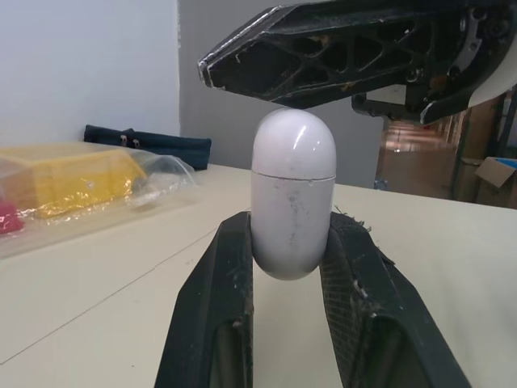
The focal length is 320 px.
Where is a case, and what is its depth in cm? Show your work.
Location: (292, 195)
Endpoints: (286, 280), (297, 110)
Size in the image = √((297 − 286)² + (280 − 110)²) = 170 px
True size ≈ 4.3 cm
Depth = focal length × true size / size in the image = 320 × 4.3 / 170 = 8.1 cm
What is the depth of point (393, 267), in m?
0.067
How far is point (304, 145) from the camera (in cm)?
7.5
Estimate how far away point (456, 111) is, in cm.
12.5
